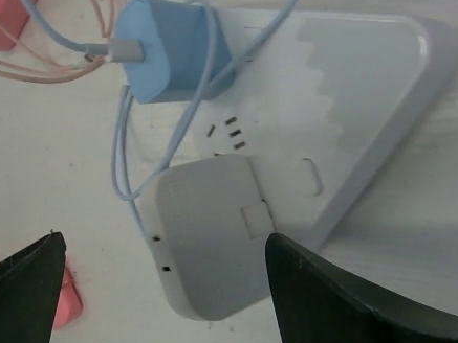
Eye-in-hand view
When the white triangular socket strip seen at (349, 94) is spotted after the blue plug seen at (166, 47) during a straight side-to-side glance across the photo, toward which side, left or right, is the glance moving?
Answer:
right
Knock the white triangular socket strip seen at (349, 94) into the blue plug seen at (166, 47): which way does the blue plug seen at (166, 47) go on camera, right or left?
Answer:
left
Suppose you tipped the photo onto its side so its top edge faced right. Which of the light grey plug seen at (213, 234) or the white triangular socket strip seen at (349, 94) would sit nearer the right edge?
Answer:
the white triangular socket strip
